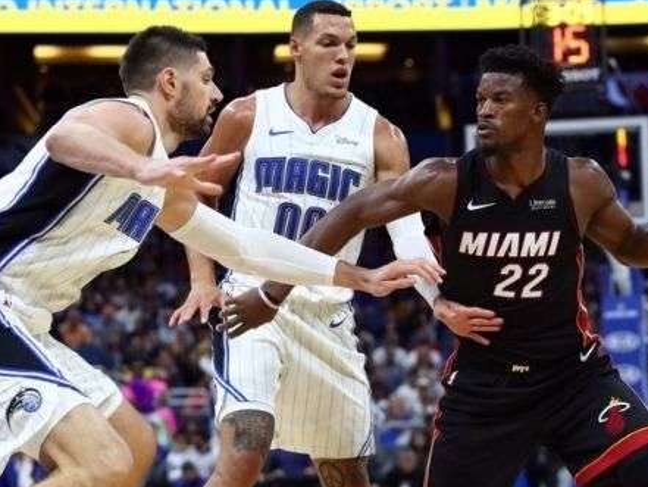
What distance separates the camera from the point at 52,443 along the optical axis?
237 inches

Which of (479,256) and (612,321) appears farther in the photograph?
(612,321)

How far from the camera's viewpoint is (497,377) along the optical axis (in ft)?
22.0

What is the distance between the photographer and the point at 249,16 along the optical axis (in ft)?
77.8

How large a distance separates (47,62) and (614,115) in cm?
1509

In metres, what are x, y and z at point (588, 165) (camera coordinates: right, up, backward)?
(1.05, 0.31, -6.81)

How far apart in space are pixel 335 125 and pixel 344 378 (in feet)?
3.80

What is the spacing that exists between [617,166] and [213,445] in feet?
15.4

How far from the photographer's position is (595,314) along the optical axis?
19.9 meters

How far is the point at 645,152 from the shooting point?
1648 cm

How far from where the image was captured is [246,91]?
28.1 metres

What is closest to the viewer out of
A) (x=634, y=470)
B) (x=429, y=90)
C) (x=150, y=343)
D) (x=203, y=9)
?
(x=634, y=470)

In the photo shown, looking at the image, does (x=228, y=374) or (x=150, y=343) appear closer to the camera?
(x=228, y=374)

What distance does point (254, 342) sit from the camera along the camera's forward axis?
7559 millimetres

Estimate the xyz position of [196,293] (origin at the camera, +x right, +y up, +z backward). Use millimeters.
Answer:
(-575, -225, -7711)

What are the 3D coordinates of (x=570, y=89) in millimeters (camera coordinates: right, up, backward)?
(2186, 1367, -15137)

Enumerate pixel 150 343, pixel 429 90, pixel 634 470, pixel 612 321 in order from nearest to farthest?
pixel 634 470 < pixel 612 321 < pixel 150 343 < pixel 429 90

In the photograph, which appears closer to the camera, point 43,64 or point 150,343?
point 150,343

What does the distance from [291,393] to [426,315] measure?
14262 mm

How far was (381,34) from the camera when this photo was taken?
26993mm

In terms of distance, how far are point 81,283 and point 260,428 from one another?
46.5 inches

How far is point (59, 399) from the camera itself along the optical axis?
19.8 ft

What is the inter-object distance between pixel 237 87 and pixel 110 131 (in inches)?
883
